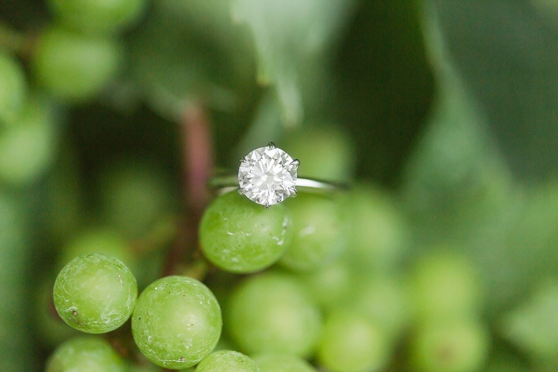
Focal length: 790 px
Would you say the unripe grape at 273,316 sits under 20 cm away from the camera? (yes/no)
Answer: yes
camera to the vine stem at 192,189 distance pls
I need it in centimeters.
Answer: 11.7
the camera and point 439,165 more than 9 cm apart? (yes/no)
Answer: yes
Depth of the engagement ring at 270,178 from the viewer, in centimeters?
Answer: 9.7
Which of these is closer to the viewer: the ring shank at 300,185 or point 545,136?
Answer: ring shank at 300,185
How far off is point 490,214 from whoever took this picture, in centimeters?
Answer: 14.1
